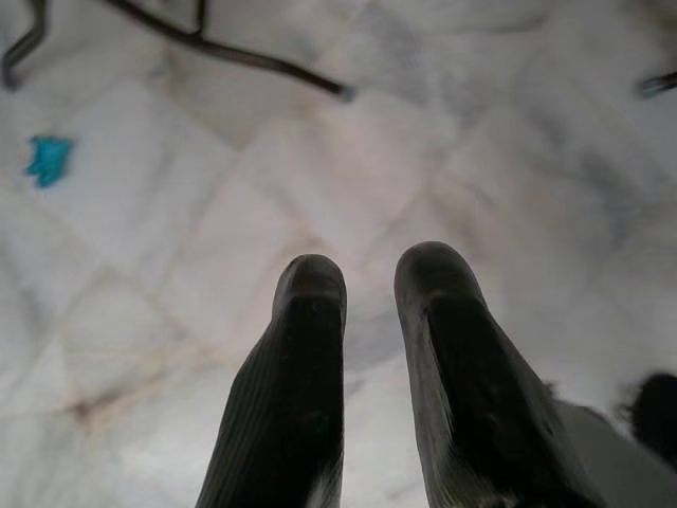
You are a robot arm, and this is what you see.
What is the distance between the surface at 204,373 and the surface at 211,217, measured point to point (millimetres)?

roughly 265 millimetres

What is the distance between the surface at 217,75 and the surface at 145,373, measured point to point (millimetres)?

roughly 549 millimetres

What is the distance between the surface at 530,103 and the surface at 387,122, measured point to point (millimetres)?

roughly 257 millimetres

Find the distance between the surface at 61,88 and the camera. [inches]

roughly 33.1 inches

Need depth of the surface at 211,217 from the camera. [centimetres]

roughly 75.4 centimetres

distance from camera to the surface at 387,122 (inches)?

roughly 28.1 inches

